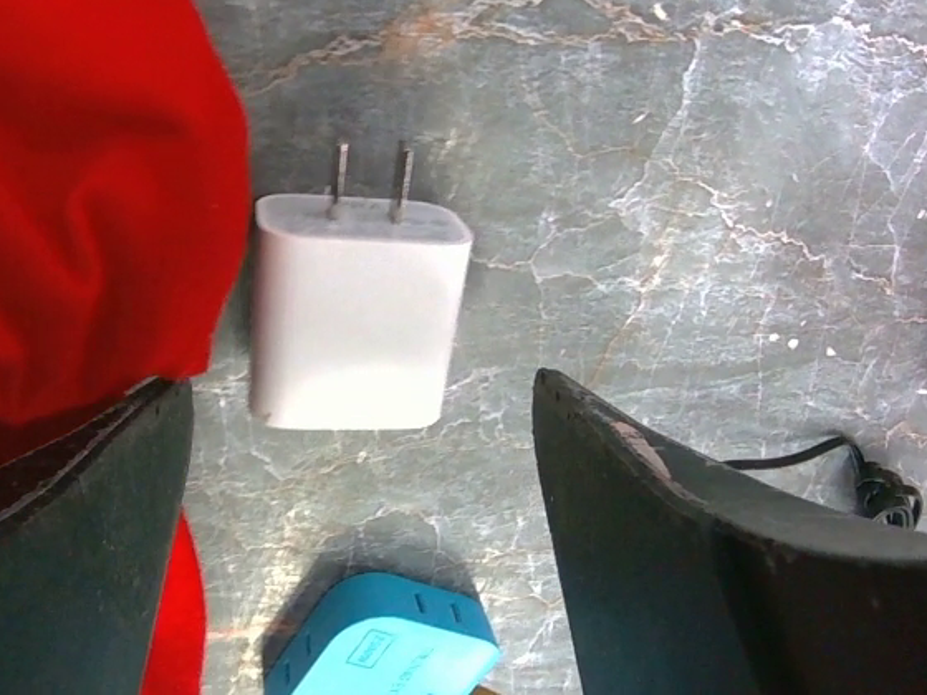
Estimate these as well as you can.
If objects were handed over in order from the top of the image to the bottom, which of the blue adapter or the white charger would be handed over first?
the white charger

Once the picture is rotated 180 degrees, which would have the smaller top-origin y pixel value, the blue adapter or the white charger?
the blue adapter

